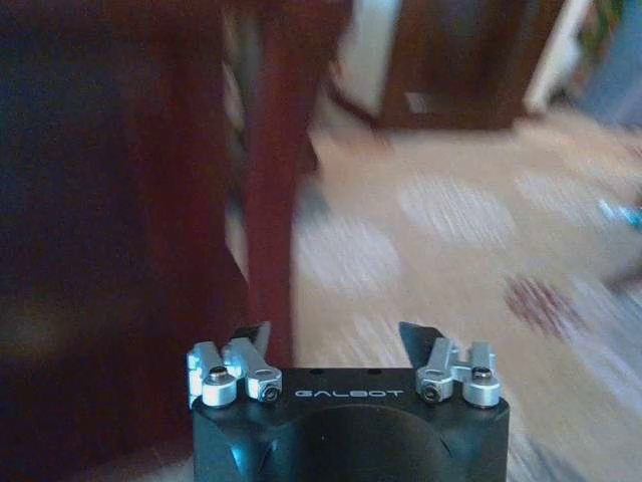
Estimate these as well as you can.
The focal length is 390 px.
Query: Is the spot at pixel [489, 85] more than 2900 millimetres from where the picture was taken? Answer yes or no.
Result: no
